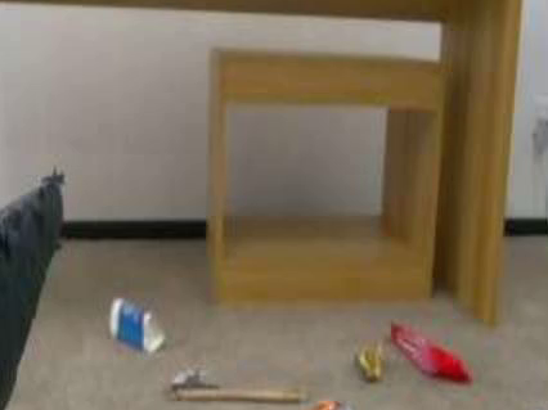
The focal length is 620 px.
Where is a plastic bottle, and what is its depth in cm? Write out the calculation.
Position in the image: (133, 323)
Edge pixels: (110, 313), (164, 340)
Span in the image = √((164 − 110)² + (340 − 313)²) = 60 px
Actual span ≈ 13.2 cm
Depth = focal length × actual span ÷ span in the image = 620 × 13.2 ÷ 60 = 136.4 cm
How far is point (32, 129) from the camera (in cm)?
189.2
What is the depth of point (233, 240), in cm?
172.8
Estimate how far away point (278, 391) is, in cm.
118.3
